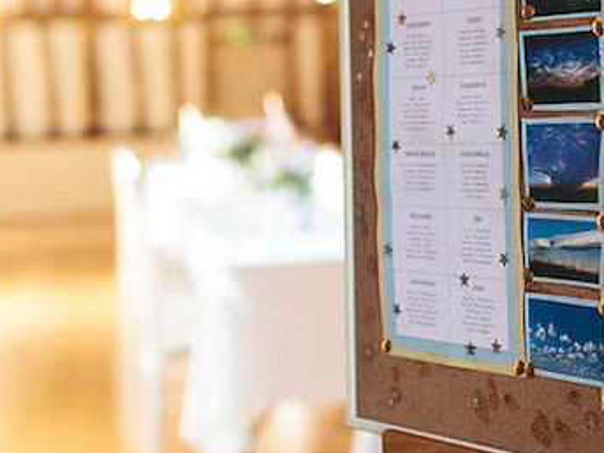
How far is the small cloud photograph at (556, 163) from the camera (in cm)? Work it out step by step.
Endpoints: (561, 120), (561, 205)
Real size ≈ 10.4 cm
Apparent size = 205 − 120 = 85 px
Focal length ≈ 1370 px
Distance = focal length × real size ÷ apparent size = 1370 × 10.4 ÷ 85 = 167.6 cm
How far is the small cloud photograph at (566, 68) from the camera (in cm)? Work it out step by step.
Endpoints: (520, 67), (602, 67)
Real size ≈ 9.9 cm
Apparent size = 602 − 520 = 82 px
Distance = focal length × real size ÷ apparent size = 1370 × 9.9 ÷ 82 = 165.4 cm
